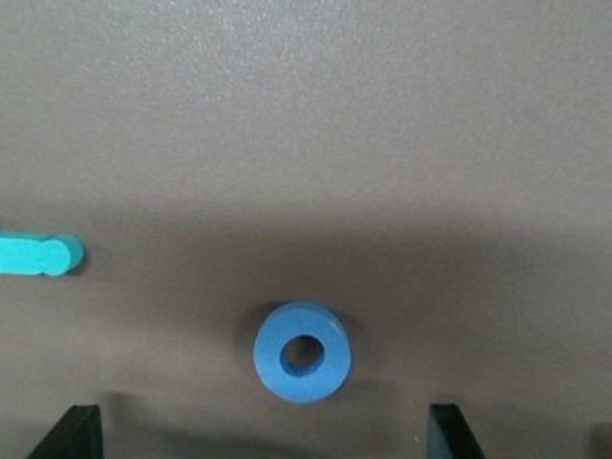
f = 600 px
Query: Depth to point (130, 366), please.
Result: roughly 0.159 meters
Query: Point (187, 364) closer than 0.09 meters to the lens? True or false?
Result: false
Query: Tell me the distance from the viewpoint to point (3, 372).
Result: roughly 0.160 meters
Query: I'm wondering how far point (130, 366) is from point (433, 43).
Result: roughly 0.114 meters
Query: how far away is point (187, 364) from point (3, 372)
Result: roughly 0.050 meters
